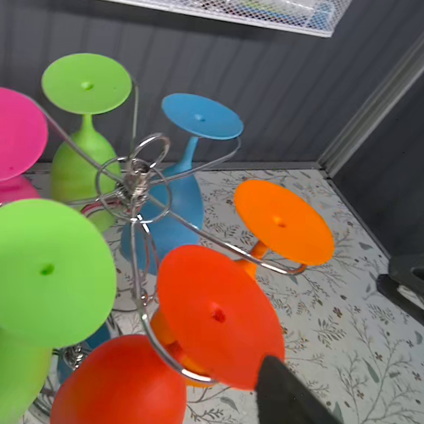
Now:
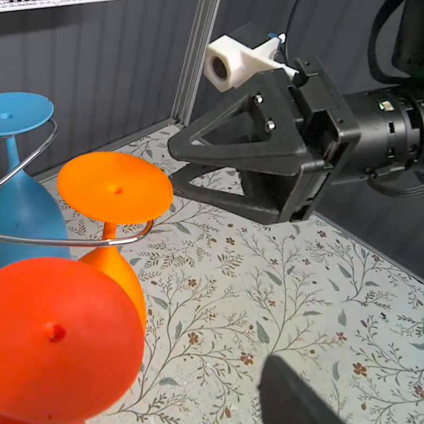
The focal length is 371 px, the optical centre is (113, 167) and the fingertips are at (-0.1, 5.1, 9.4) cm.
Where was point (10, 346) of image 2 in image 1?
[188, 305]
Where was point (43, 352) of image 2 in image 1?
[207, 323]
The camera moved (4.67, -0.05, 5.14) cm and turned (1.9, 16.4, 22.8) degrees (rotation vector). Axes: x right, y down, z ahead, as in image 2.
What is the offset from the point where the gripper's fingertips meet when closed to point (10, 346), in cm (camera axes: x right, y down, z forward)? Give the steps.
Same point in image 1: (188, 305)
Lens distortion: small
Corrected for the turn = (188, 305) rotated by (-1.9, -16.4, -22.8) degrees = (132, 295)
Parallax in x = 132 − 10 = 122 px
Pixels from centre = 132 − 113 = 19 px
Depth = (focal length × move right − pixels from centre × move ahead) ÷ parallax = (371 × 4.67 − 19 × 5.14) ÷ 122 = (1732.57 − 97.66) ÷ 122 = 1634.91 ÷ 122 = 13.4 cm
Right of the camera ≈ -3.7 cm
Down from the camera ≈ 6.1 cm
From the fingertips = (right, down, depth) − fingertips = (-3.7, 6.1, 13.4) − (-0.1, 5.1, 9.4) = (-3.6, 1.0, 4.0) cm
Would the fingertips close on that exact spot? no
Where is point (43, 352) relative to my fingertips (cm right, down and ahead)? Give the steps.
Same point in image 1: (207, 323)
Lens distortion: small
Corrected for the turn = (207, 323) rotated by (-1.9, -16.4, -22.8) degrees = (155, 302)
Parallax in x = 155 − 43 = 112 px
Pixels from centre = 155 − 113 = 42 px
Depth = (focal length × move right − pixels from centre × move ahead) ÷ parallax = (371 × 4.67 − 42 × 5.14) ÷ 112 = (1732.57 − 215.88) ÷ 112 = 1516.69 ÷ 112 = 13.5 cm
Right of the camera ≈ -2.5 cm
Down from the camera ≈ 6.3 cm
From the fingertips = (right, down, depth) − fingertips = (-2.5, 6.3, 13.5) − (-0.1, 5.1, 9.4) = (-2.4, 1.2, 4.1) cm
Would the fingertips close on that exact spot? no
